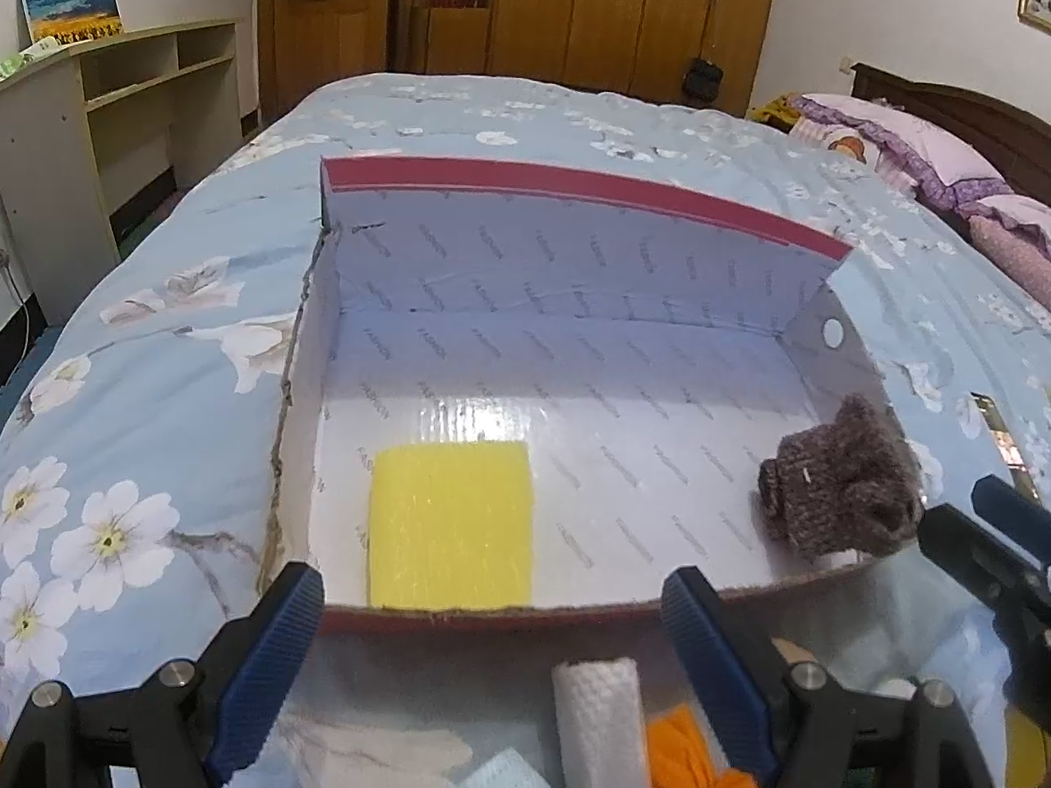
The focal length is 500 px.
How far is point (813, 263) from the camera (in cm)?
22.6
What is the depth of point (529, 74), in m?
2.26
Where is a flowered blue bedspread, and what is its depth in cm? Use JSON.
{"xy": [120, 527], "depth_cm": 17.0}
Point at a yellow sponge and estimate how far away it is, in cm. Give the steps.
Position in the image: (449, 509)
Edge pixels: (369, 525), (531, 525)
Size in the image = 531 - 369 = 162 px
Physical size ~ 5.8 cm
Distance from the camera = focal length * physical size / size in the image = 500 * 5.8 / 162 = 17.9 cm
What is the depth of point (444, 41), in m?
2.19
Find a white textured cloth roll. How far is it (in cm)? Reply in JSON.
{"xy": [599, 706], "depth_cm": 12.9}
